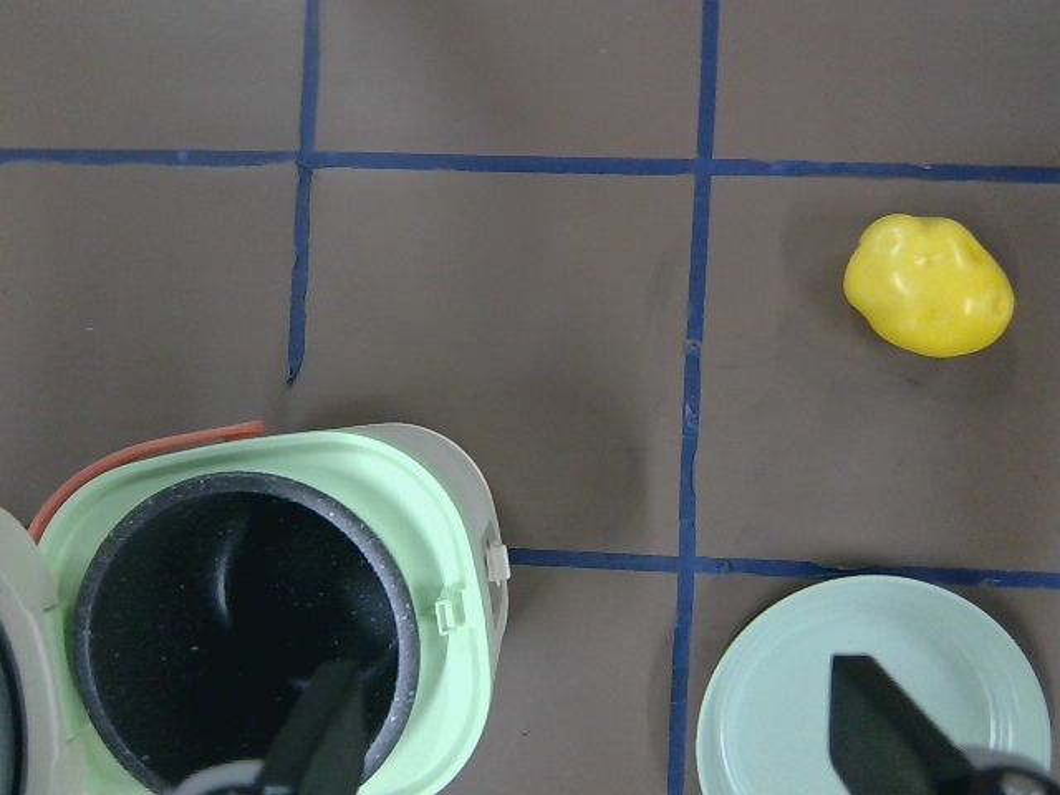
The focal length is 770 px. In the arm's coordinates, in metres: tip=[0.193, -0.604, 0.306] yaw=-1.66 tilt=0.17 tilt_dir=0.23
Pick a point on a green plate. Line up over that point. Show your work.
Green plate: pixel (944, 650)
Going straight down, the gripper lands at: (583, 514)
Offset right in the image ≈ 0.210 m
Offset up in the image ≈ -0.083 m
Image right, in the arm's axes = (cos(yaw), sin(yaw)) = (cos(-1.66), sin(-1.66)) = (-0.089, -0.996)
Image up, in the arm's axes = (-sin(yaw), cos(yaw)) = (0.996, -0.089)
Move = offset right × image right + offset up × image up = 0.210 × (-0.089, -0.996) + (-0.083) × (0.996, -0.089) = (-0.101, -0.202) m
New position = tip + move = (0.193, -0.604) + (-0.101, -0.202) = (0.092, -0.806) m
Length of the move = √((-0.101)² + (-0.202)²) = 0.226 m
Lined up already (within 0.02 m)? 0.226 ≥ 0.02, so no
